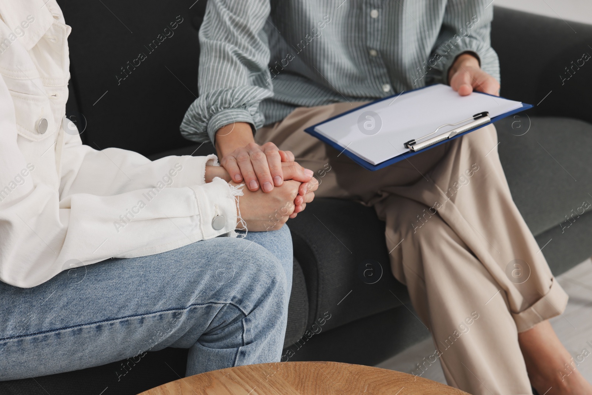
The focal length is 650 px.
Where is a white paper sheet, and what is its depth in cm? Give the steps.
Position in the image: (407, 119)
Opposite edges: (315, 130), (519, 101)
Apparent span = sqrt((519 - 315)**2 + (130 - 101)**2) = 206 px
Actual span ~ 28.0 cm
Depth = focal length * actual span / apparent span = 650 * 28.0 / 206 = 88.3 cm
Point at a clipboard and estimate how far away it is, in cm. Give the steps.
Position in the image: (420, 143)
Opposite edges: (306, 132), (531, 107)
Apparent span = sqrt((531 - 306)**2 + (132 - 107)**2) = 226 px
Actual span ~ 28.9 cm
Depth = focal length * actual span / apparent span = 650 * 28.9 / 226 = 83.1 cm
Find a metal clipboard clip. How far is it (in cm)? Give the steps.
Position in the image: (450, 134)
Opposite edges: (405, 147), (488, 116)
Apparent span = sqrt((488 - 405)**2 + (147 - 116)**2) = 89 px
Actual span ~ 11.3 cm
Depth = focal length * actual span / apparent span = 650 * 11.3 / 89 = 82.5 cm
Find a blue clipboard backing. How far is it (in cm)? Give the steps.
Position in the image: (405, 154)
Opposite edges: (304, 131), (531, 106)
Apparent span = sqrt((531 - 304)**2 + (131 - 106)**2) = 228 px
Actual span ~ 28.6 cm
Depth = focal length * actual span / apparent span = 650 * 28.6 / 228 = 81.5 cm
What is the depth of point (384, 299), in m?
0.91
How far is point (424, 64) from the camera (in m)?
1.08
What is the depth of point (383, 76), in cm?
107.4
